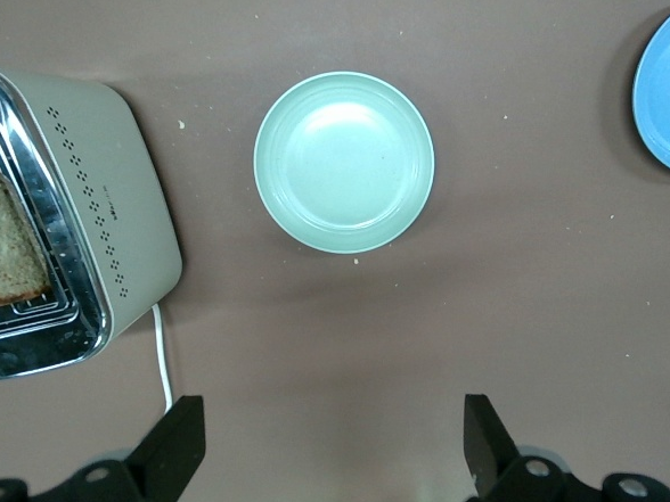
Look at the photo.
1. So in this frame, is the gripper off to the left or the right of the bread slice?
A. right
B. left
A.
2. To move the bread slice at (22, 280) onto the spot where the toaster at (72, 157) is, which way and how far in camera left/right, up/down and forward/back?
A. 31 mm to the left / 99 mm down / 13 mm forward
B. 31 mm to the right / 99 mm down / 13 mm forward
C. 31 mm to the right / 99 mm up / 13 mm forward
D. 31 mm to the left / 99 mm up / 13 mm forward
C.
